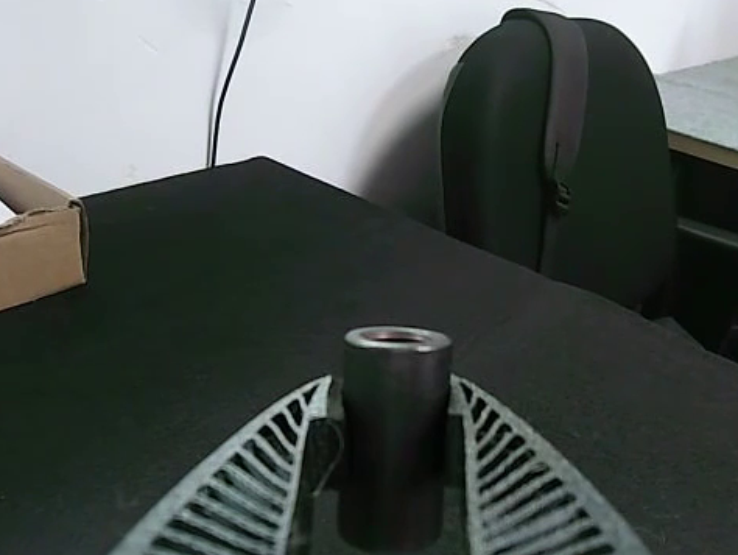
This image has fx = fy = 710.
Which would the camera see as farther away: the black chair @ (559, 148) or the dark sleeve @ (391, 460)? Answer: the black chair
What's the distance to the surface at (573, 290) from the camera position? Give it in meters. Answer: 0.486 meters
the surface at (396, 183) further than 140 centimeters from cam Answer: no
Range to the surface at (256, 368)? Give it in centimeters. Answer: 37.5 centimeters
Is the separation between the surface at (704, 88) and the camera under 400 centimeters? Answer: yes
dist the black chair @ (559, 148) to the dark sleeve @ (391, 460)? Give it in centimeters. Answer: 80.3 centimeters
